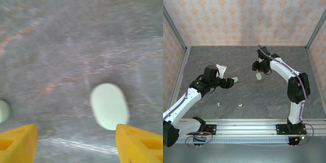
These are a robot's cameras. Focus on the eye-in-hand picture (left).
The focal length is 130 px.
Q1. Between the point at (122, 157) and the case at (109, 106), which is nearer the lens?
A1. The point at (122, 157), I think.

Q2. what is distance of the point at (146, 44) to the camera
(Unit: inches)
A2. It's about 6.7 in away.

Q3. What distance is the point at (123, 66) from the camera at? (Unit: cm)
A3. 17.9 cm from the camera.

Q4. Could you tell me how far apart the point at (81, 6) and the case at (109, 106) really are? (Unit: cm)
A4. Best guess: 14.0 cm.

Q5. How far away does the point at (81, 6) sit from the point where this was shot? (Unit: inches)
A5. Somewhere near 7.2 in.

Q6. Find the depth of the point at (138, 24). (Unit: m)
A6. 0.169 m, roughly.

